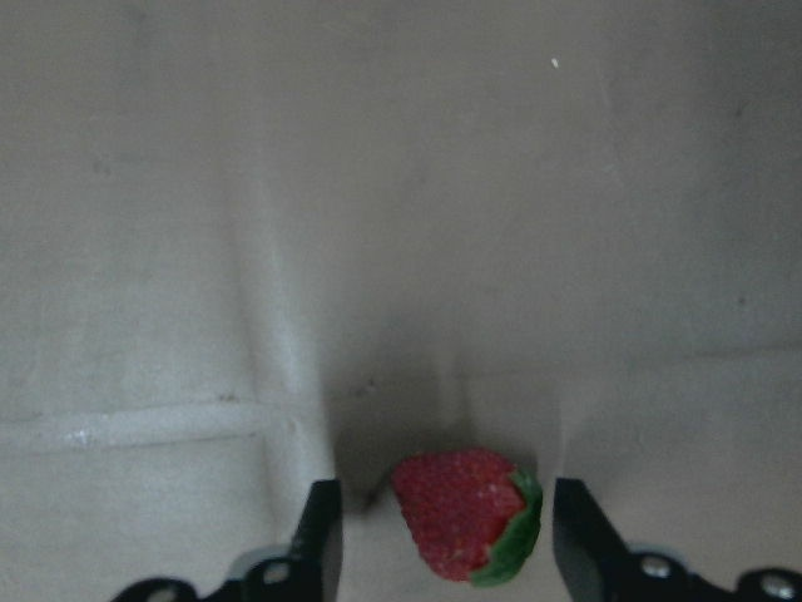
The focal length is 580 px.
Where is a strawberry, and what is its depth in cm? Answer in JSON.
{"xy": [471, 507], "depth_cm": 13.9}
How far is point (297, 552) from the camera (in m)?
0.12
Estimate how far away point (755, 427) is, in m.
0.16
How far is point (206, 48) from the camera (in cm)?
14.1
